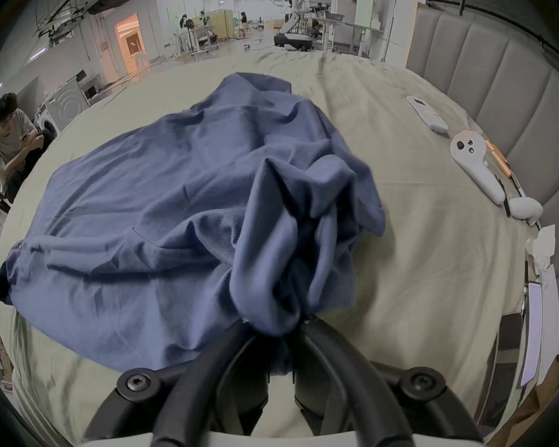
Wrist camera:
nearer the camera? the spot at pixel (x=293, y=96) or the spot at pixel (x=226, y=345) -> spot at pixel (x=226, y=345)
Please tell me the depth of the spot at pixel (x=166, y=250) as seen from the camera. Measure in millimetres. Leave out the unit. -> 124
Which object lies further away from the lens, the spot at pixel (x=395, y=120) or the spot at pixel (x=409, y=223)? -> spot at pixel (x=395, y=120)
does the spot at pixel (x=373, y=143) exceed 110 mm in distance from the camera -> Yes.
